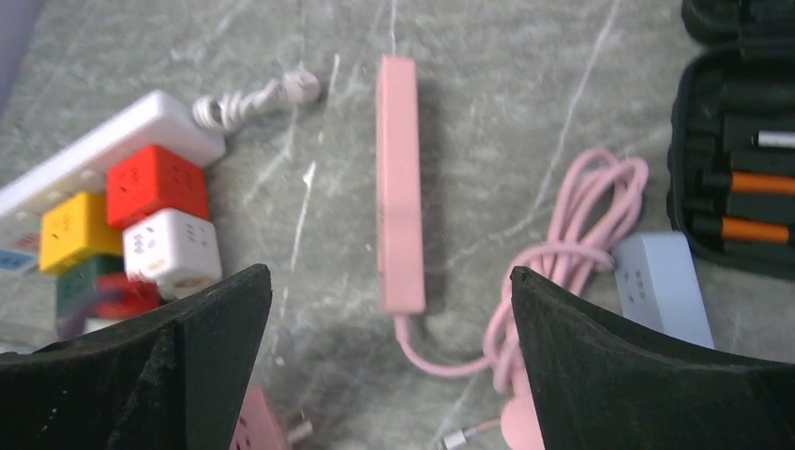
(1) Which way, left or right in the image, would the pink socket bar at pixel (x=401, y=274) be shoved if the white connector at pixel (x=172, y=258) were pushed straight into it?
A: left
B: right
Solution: B
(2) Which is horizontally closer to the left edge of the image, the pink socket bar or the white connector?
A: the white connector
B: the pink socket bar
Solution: A
